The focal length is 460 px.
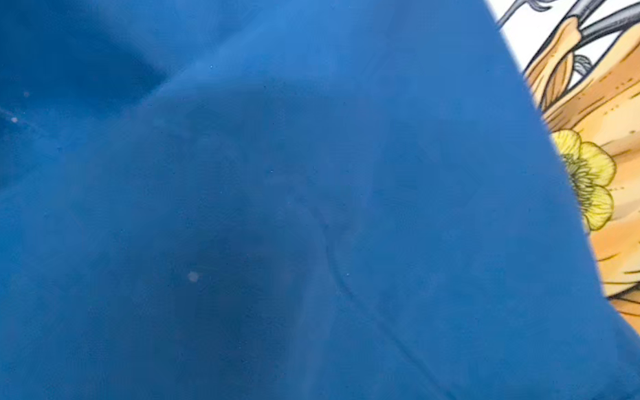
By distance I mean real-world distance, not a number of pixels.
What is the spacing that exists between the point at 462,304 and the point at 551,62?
29.7cm

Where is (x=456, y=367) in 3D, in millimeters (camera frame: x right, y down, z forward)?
(26, 32, 106)

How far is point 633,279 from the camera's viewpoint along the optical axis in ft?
1.080

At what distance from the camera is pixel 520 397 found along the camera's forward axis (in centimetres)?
11.7

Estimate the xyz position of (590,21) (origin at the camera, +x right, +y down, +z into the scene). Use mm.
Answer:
(152, -100, 336)

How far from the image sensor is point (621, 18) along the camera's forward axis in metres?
0.322

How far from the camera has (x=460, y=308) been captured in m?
0.105

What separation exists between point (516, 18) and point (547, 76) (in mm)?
47

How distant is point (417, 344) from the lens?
99 millimetres

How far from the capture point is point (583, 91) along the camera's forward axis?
0.344m

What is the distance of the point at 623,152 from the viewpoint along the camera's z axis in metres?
0.327

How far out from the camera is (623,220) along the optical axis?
33.1 centimetres

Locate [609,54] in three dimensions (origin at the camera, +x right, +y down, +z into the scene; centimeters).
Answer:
(15.8, -7.9, 32.9)

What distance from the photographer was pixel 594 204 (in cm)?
34.4
